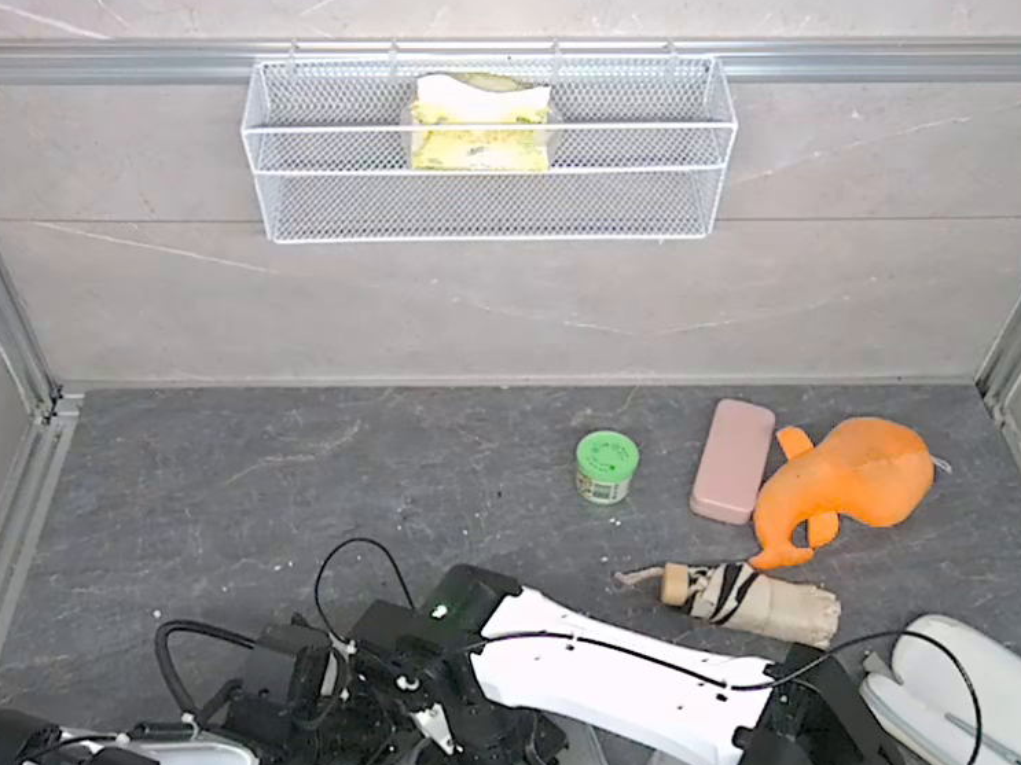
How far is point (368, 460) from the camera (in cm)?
116.6
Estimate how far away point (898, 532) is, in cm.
109.5
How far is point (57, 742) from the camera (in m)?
0.53
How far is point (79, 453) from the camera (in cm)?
117.6
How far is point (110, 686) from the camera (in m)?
0.98
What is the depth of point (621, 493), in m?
1.11
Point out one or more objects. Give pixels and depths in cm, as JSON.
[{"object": "orange watering can", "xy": [877, 470], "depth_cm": 105.6}, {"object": "green lidded jar", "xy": [608, 459], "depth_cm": 110.2}]
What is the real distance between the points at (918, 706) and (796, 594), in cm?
15.4
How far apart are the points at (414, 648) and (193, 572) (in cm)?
49.9
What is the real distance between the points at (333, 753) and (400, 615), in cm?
15.5
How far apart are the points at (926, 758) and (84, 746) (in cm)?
72.1
